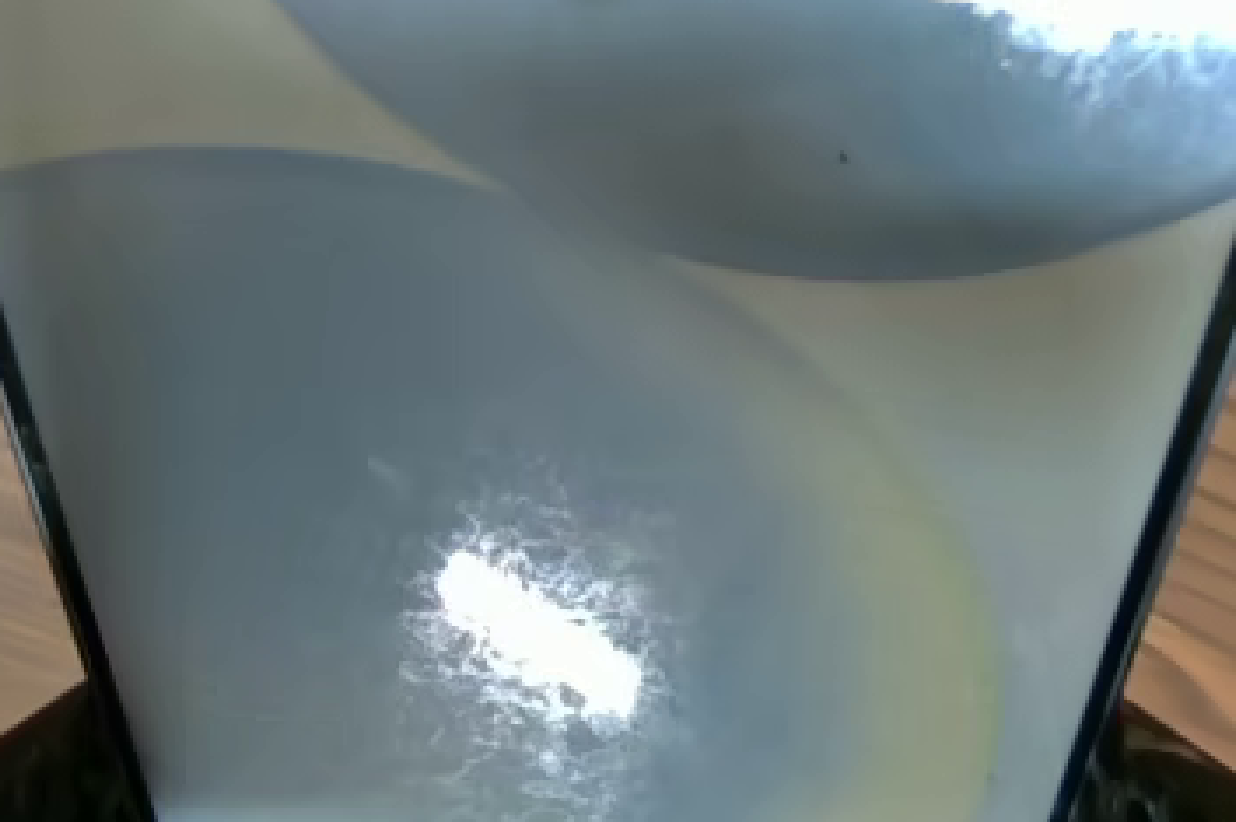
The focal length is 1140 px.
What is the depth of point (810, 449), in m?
0.071
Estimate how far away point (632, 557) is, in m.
0.076
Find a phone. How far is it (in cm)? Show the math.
Pixel: (621, 348)
Opposite edges: (5, 404), (1220, 404)
Span in pixels = 1220 - 5 = 1215 px
True span ≈ 7.6 cm
Distance = focal length · true span / span in pixels = 1140 · 7.6 / 1215 = 7.1 cm
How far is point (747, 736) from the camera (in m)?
0.083
